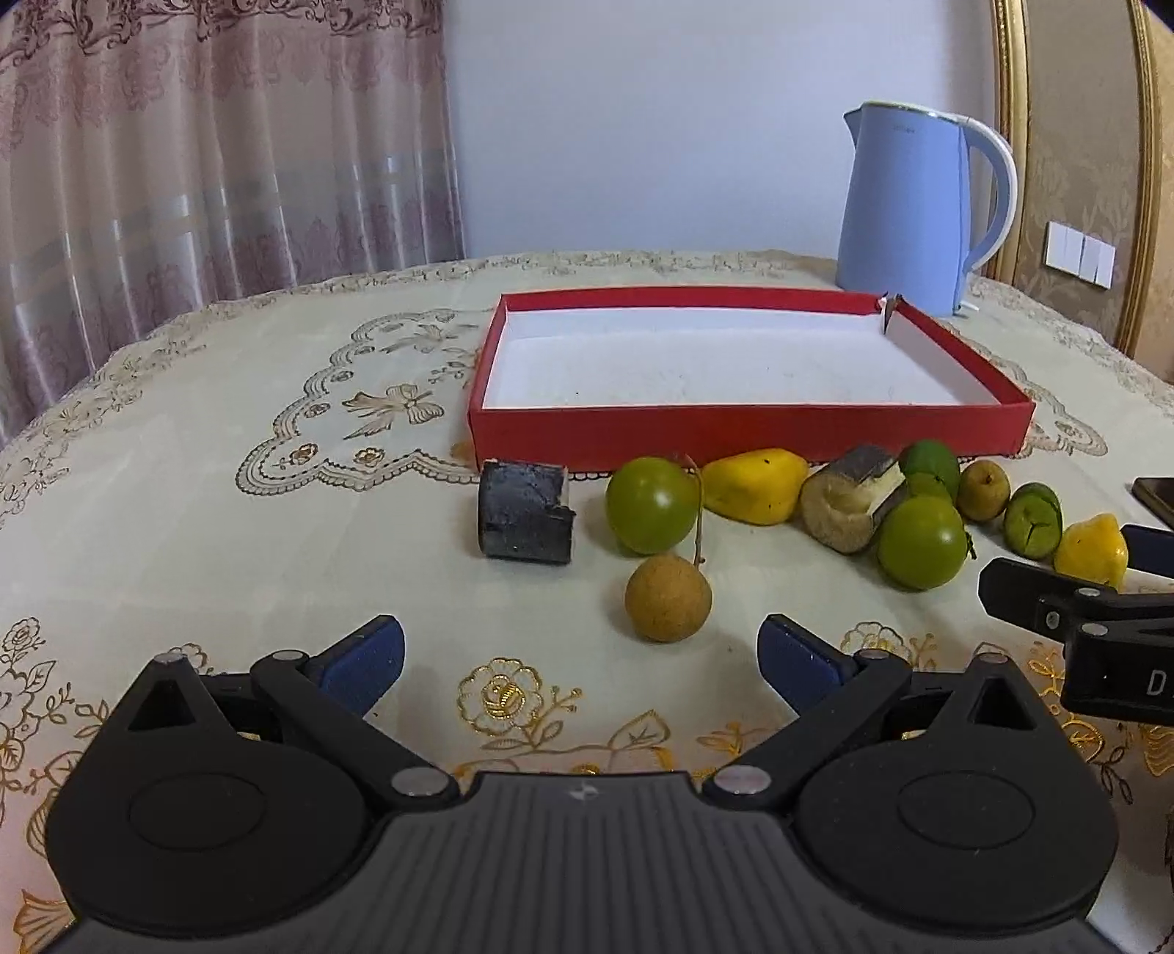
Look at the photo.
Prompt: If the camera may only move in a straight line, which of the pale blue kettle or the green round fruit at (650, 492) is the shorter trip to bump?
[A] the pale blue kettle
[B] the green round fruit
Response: B

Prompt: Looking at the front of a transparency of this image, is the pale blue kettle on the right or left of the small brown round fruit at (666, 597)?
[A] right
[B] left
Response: A

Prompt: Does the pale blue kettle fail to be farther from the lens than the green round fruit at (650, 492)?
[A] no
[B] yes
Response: A

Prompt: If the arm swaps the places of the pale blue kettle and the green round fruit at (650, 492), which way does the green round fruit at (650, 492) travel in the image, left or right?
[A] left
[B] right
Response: B

